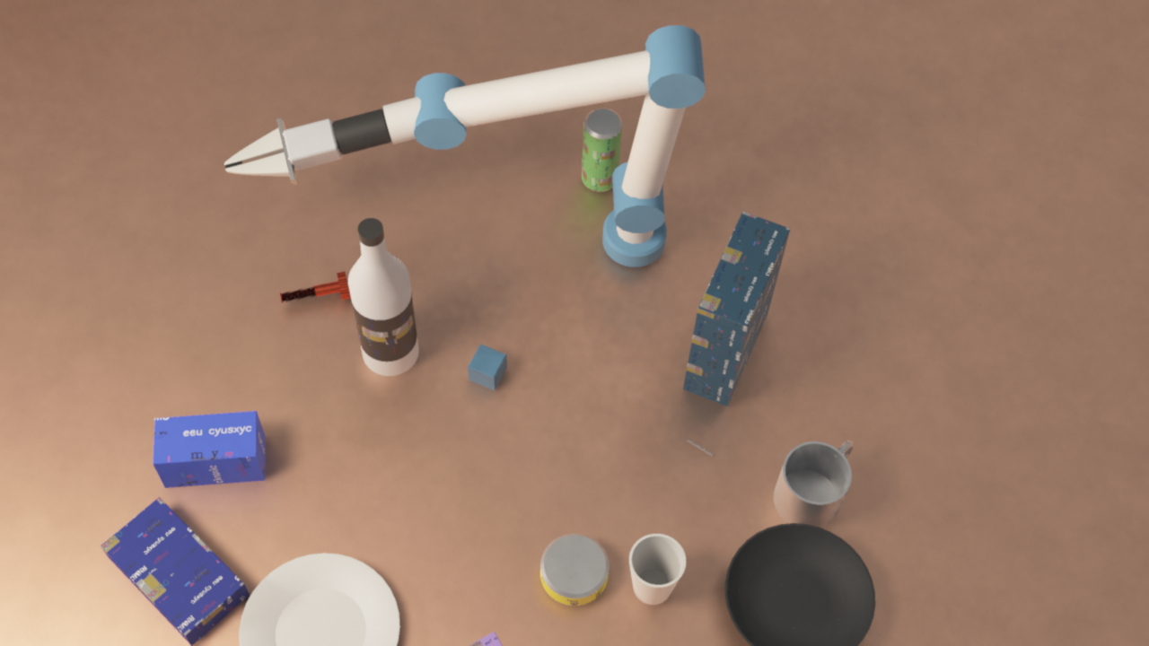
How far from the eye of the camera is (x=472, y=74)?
2.31 metres

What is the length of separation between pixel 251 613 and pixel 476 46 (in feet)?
3.09

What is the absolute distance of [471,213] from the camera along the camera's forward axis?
2.18 metres

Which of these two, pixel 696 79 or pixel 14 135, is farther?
pixel 14 135

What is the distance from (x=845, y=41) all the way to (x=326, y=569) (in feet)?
3.72

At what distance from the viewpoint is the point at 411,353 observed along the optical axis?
6.659ft

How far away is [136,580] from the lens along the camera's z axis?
6.094 ft

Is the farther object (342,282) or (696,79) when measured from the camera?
(342,282)

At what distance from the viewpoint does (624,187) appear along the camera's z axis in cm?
203.6

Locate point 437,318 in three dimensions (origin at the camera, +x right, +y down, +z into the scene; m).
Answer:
(-0.188, -0.007, 2.096)

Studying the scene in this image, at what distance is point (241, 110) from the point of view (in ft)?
7.43

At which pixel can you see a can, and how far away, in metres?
(600,148), 2.113 metres

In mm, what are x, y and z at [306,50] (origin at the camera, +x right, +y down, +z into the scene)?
(-407, -414, 2325)

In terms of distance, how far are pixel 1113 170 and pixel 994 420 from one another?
47.4 centimetres

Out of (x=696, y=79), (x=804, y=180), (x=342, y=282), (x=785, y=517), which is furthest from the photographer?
(x=804, y=180)

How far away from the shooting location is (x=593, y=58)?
2330mm

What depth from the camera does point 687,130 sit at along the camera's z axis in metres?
2.27

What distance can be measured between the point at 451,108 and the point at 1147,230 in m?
1.02
